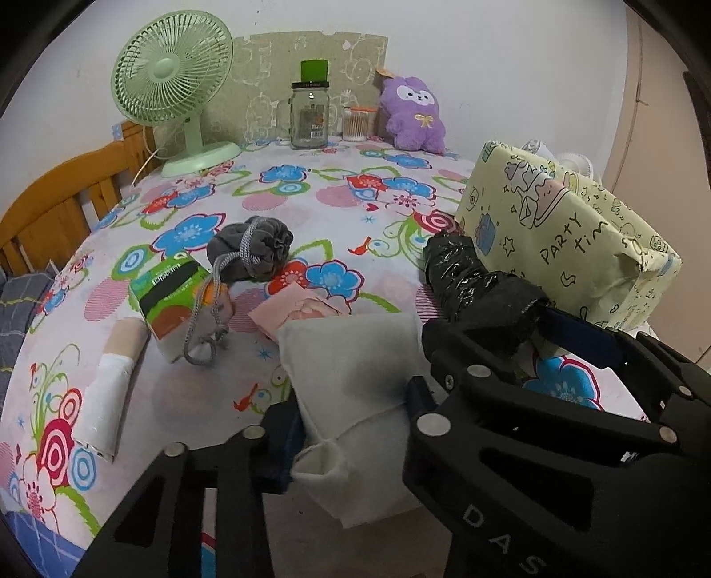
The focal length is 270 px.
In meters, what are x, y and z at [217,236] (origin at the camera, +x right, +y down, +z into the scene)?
(-0.103, -0.054, 0.176)

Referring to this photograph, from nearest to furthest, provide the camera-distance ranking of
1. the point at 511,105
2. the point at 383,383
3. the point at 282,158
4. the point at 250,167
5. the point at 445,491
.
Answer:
the point at 445,491, the point at 383,383, the point at 250,167, the point at 282,158, the point at 511,105

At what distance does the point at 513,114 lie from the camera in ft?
1.90

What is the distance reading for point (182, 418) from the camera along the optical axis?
4.51 inches

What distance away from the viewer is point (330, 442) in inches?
3.31

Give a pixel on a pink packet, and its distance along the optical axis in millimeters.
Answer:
(289, 311), 157 millimeters

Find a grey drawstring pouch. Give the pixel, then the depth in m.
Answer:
(253, 254), 0.168 m

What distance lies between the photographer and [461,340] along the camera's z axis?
0.09 meters

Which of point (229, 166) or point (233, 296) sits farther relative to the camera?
point (229, 166)

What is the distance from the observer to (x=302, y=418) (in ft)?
0.29

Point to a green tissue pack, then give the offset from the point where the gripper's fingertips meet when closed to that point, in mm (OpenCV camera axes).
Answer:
(173, 289), offset (-116, -48, 14)

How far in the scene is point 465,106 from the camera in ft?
1.83

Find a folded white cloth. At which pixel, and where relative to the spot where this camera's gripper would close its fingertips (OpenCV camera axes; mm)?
(351, 383), offset (-2, -8, -32)

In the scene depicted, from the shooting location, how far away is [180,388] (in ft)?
0.41

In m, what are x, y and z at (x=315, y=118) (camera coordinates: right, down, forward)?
(-0.080, -0.359, 0.416)

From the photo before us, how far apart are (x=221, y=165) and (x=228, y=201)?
0.20 m

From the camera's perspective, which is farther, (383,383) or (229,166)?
(229,166)

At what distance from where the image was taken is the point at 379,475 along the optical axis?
8.3 centimetres

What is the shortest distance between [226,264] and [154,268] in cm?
6.0

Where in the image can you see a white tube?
(109, 391)

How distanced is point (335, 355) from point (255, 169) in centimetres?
38.8

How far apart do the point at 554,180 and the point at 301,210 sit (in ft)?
0.76
